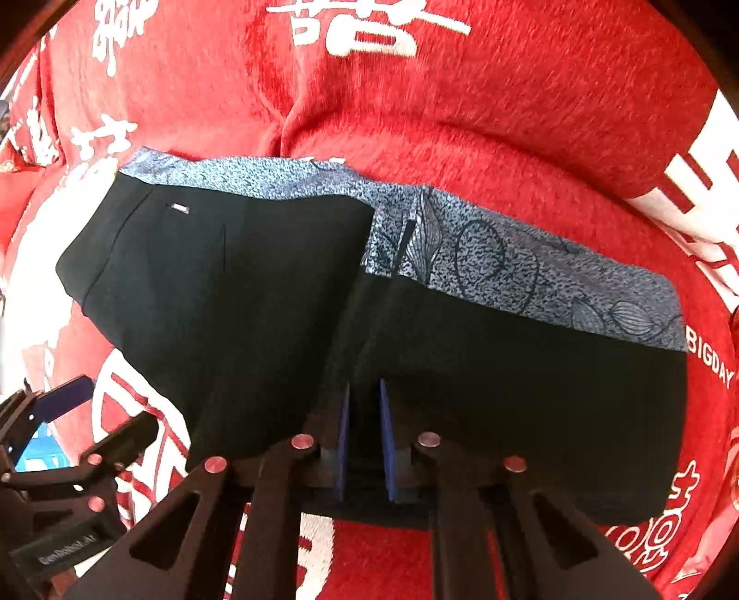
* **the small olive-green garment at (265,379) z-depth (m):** no small olive-green garment in view
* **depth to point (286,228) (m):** 0.180
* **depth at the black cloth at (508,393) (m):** 0.131
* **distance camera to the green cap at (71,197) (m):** not in view
